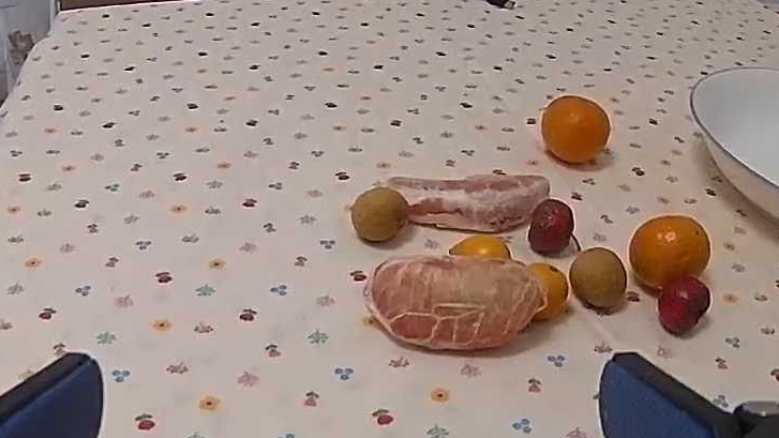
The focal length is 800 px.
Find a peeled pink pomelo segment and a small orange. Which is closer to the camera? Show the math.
Peeled pink pomelo segment: at (431, 300), depth ≈ 31.7 cm
Small orange: at (574, 126), depth ≈ 44.5 cm
Comparison: 31.7 < 44.5
Closer to the camera: peeled pink pomelo segment
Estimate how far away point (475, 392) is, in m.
0.304
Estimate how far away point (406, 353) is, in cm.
32.0
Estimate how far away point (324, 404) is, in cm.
29.4
